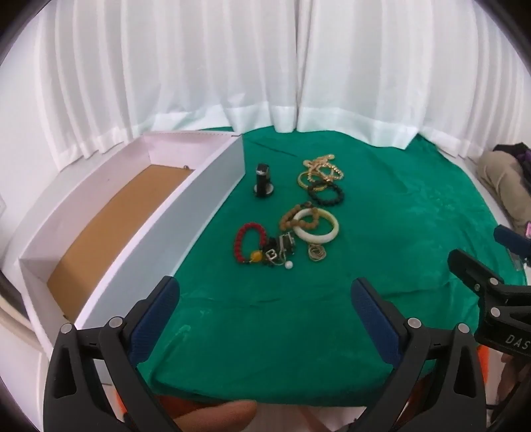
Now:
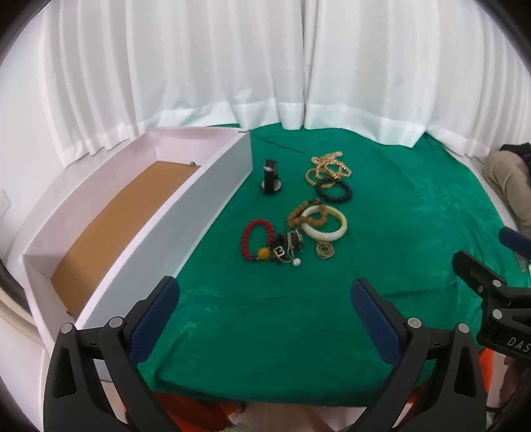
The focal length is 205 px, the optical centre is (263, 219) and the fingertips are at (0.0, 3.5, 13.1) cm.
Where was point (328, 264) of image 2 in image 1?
[319, 266]
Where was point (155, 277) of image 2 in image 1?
[151, 280]
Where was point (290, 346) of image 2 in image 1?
[284, 347]
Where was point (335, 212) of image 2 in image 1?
[327, 215]
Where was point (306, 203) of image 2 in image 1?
[298, 206]
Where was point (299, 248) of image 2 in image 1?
[291, 250]
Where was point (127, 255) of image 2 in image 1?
[122, 258]
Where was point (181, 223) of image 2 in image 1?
[175, 227]
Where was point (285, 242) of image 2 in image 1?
[277, 245]
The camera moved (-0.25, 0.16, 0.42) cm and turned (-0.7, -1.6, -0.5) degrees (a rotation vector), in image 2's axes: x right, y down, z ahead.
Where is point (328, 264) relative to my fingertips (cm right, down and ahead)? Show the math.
Same point in image 1: (319, 266)
Lens distortion: small
Corrected for the turn = (319, 266) rotated by (0.7, 1.6, 0.5) degrees = (325, 264)
Disparity in x = 325 - 328 = -3 px, too small to triangulate
Depth ≈ 27.4 cm
Right of the camera ≈ 9.1 cm
Down from the camera ≈ 6.3 cm
Offset = (right, down, depth) - fingertips = (9.1, 6.3, 27.4) - (0.0, 3.5, 13.1) = (9.1, 2.8, 14.3) cm
Between the fingers? no
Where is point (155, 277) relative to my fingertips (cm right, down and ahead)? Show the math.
Same point in image 1: (151, 280)
Lens distortion: too large to triangulate
Depth ≈ 22.8 cm
Right of the camera ≈ -13.7 cm
Down from the camera ≈ 7.4 cm
Offset = (right, down, depth) - fingertips = (-13.7, 7.4, 22.8) - (0.0, 3.5, 13.1) = (-13.7, 3.9, 9.7) cm
Between the fingers? no
